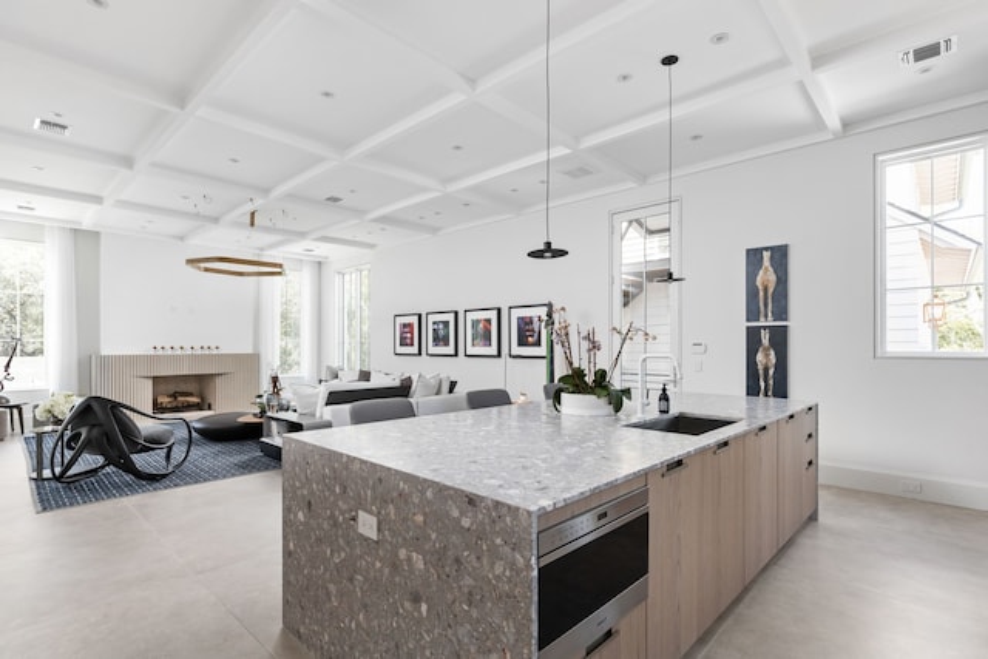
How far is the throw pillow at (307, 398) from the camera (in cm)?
552.0
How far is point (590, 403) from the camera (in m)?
2.787
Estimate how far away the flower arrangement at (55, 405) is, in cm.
495.7
